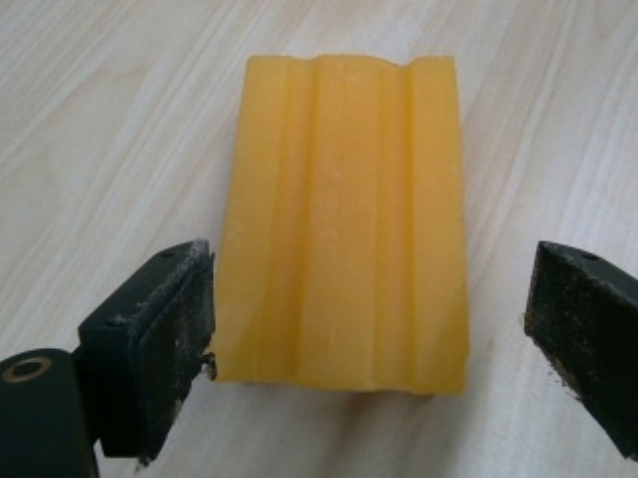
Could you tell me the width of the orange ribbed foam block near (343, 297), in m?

0.069 meters.

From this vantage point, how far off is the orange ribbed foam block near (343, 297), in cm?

12.0 centimeters.

